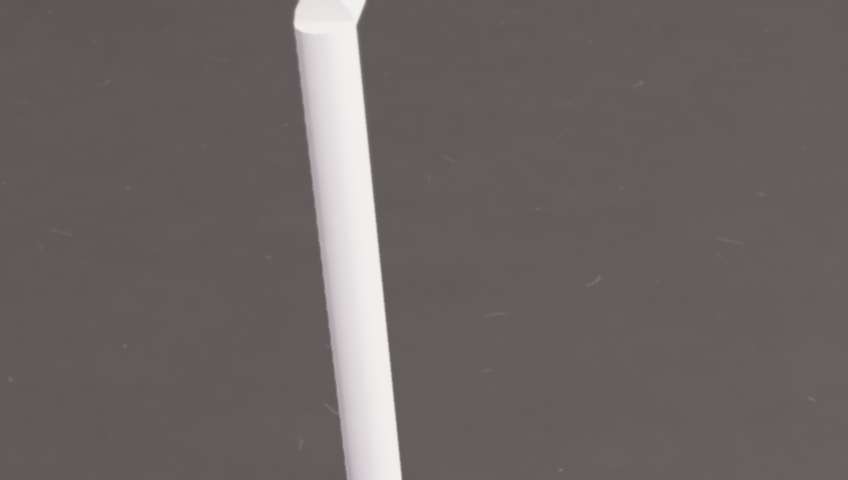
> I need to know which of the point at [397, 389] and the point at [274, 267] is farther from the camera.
the point at [274, 267]
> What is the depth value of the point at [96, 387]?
1.06 m
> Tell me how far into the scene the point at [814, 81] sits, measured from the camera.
1.51 m
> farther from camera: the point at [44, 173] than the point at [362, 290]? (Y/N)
Y
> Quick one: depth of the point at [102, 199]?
1.33 m
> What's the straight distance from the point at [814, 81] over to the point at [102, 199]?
0.51 m
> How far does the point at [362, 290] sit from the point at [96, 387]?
0.62 m
